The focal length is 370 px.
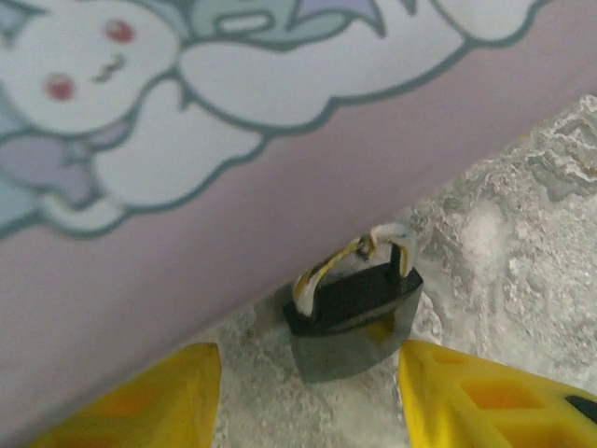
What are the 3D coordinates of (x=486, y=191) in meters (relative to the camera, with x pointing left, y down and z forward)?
(-0.059, -0.011, 0.117)

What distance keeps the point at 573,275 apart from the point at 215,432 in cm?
12.0

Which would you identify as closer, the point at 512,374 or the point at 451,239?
the point at 512,374

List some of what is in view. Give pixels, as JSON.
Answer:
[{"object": "tin", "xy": [233, 168]}]

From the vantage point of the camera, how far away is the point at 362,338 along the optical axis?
0.089 metres

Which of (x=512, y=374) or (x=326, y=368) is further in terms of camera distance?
(x=326, y=368)

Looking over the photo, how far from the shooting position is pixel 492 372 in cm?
7.2

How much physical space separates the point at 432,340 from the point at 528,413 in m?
0.049

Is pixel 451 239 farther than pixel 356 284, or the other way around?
pixel 451 239

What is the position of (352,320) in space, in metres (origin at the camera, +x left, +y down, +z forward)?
(-0.011, 0.022, 0.084)

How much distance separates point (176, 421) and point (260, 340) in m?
0.039

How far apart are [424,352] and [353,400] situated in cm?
3.3

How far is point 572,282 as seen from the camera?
0.118 metres

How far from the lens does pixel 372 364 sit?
0.101 meters

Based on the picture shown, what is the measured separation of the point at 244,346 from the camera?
10.0 cm

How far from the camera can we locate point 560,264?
0.388 ft

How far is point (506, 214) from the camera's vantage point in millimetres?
117

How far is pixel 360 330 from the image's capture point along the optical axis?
0.087 m
